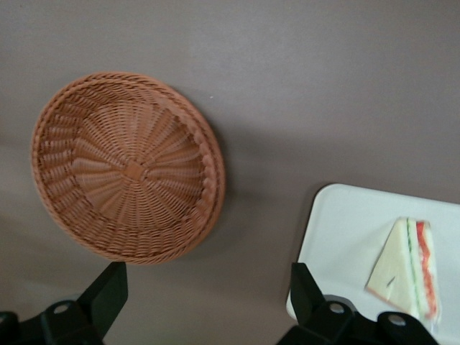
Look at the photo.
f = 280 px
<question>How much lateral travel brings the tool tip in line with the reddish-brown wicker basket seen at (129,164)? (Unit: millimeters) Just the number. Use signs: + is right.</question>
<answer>-151</answer>
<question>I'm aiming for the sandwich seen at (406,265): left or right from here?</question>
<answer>right</answer>
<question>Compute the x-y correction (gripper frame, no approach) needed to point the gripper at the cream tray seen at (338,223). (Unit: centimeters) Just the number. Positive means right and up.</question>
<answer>18.9, -7.3</answer>
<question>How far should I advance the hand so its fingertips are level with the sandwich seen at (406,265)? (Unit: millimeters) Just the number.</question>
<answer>223</answer>
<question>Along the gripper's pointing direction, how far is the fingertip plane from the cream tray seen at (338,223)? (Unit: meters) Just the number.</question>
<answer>0.282</answer>
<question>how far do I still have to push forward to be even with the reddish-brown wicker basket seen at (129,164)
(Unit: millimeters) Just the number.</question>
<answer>291</answer>
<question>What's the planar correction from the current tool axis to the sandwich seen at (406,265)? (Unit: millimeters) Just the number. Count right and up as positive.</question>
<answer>268, -117</answer>
